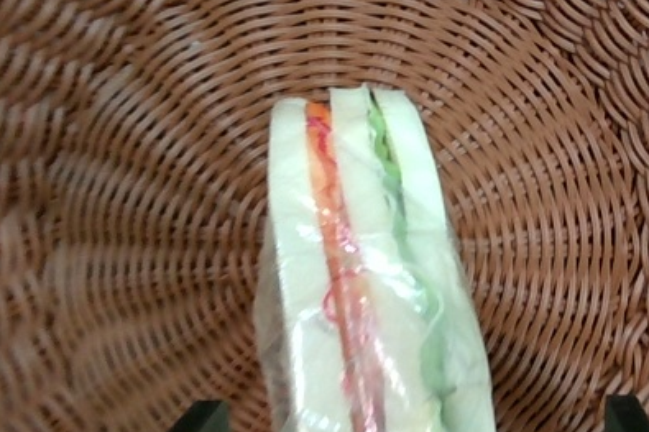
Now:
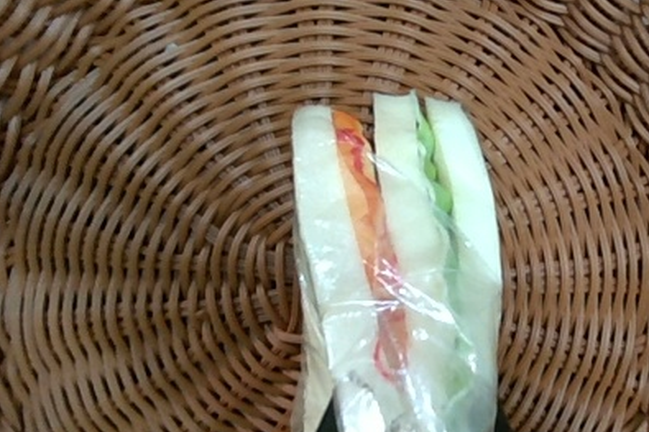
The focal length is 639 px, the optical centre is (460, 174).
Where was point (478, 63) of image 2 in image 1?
[466, 54]
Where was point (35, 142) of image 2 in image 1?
[77, 129]
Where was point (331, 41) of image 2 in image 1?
[335, 37]
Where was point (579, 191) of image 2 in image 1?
[557, 167]
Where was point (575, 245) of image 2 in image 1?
[555, 215]
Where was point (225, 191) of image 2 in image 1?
[245, 170]
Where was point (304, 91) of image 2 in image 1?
[313, 81]
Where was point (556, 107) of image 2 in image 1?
[536, 92]
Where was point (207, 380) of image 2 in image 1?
[231, 337]
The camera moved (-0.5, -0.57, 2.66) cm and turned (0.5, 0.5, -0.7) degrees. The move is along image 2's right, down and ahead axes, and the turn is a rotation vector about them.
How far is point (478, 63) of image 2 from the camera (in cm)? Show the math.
Match in image 1: (466, 54)
Lens distortion: small
Corrected for the turn = (466, 54) rotated by (-0.5, -0.5, 0.7) degrees = (462, 60)
Parallax in x = 462 - 478 = -16 px
Pixels from centre = 462 - 460 = 2 px
Depth = (focal length · move right - pixels from centre · move ahead) / parallax = (639 · (-0.5) - 2 · 2.66) / (-16) = (-319.5 - 5.32) / (-16) = -324.82 / (-16) = 20.3 cm
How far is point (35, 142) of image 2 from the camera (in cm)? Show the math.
Match in image 1: (77, 129)
Lens distortion: small
Corrected for the turn = (77, 129) rotated by (-0.5, -0.5, 0.7) degrees = (70, 130)
Parallax in x = 70 - 35 = 35 px
Pixels from centre = 70 - 460 = -390 px
Depth = (focal length · move right - pixels from centre · move ahead) / parallax = (639 · (-0.5) - (-390) · 2.66) / 35 = (-319.5 - (-1037.4)) / 35 = 717.9 / 35 = 20.5 cm
